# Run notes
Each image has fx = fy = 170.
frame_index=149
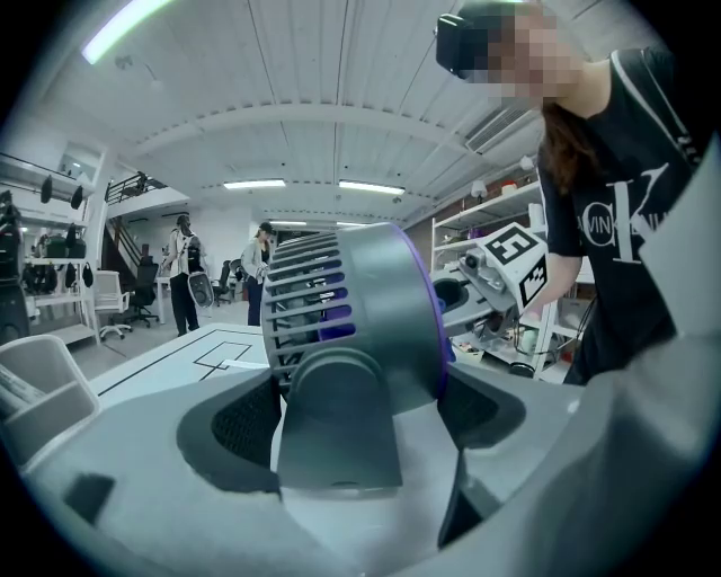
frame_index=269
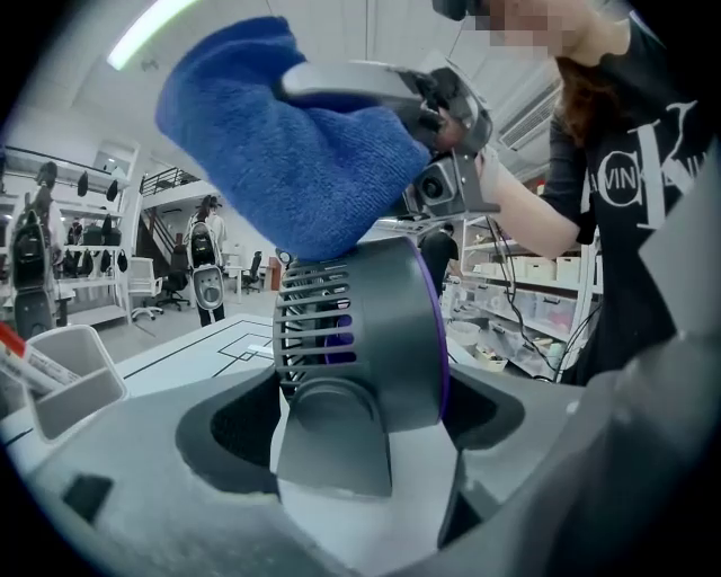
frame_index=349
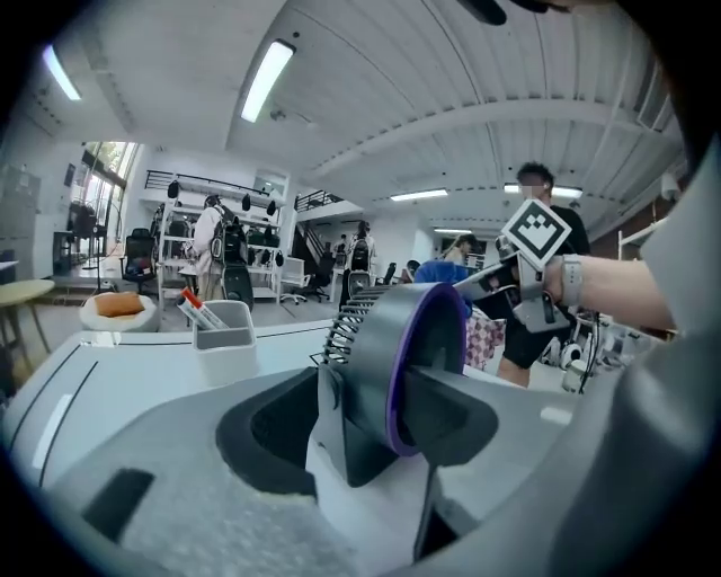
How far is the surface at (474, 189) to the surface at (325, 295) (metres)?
4.00m
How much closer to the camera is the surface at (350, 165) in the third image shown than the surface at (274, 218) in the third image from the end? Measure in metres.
1.82m
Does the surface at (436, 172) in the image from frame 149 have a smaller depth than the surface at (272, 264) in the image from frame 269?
Yes
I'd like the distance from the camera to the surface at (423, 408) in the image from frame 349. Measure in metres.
0.08m
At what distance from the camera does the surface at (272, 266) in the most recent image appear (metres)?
3.04m
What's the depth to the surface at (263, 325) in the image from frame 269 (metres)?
0.40m
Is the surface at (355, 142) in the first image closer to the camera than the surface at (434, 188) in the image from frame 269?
No
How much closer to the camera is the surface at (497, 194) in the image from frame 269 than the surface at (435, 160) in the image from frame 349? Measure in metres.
2.23m
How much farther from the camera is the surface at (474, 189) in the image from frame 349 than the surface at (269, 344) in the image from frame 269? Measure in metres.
2.56m
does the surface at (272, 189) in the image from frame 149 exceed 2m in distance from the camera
Yes
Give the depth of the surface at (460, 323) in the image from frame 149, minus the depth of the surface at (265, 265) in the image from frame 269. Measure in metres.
-4.57m
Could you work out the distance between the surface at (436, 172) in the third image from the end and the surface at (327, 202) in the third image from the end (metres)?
2.92m
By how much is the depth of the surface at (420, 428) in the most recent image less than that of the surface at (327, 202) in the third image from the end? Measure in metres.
4.37m
